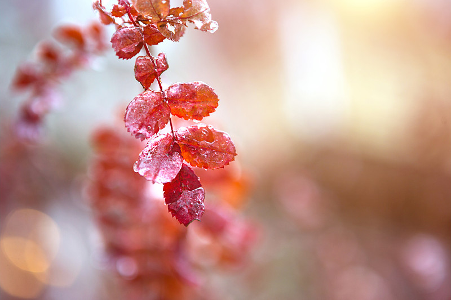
Depth estimate for the frosted red leaf at 185,196, please. (in meters) Leave out the unit. 0.153
Not the pixel distance, the real one: how far is the spot at pixel 189,211 from the frosted red leaf at 185,196 in meters? Leave out the unit. 0.005
What's the camera's distance to the spot at pixel 189,211 in meters? Leave out the unit. 0.150
How far is the spot at pixel 198,18 from where the picture was taken in meters? Leave out the unit. 0.157
What's the z-distance of the spot at pixel 217,138 from the camera in meters? Leave out the unit. 0.161
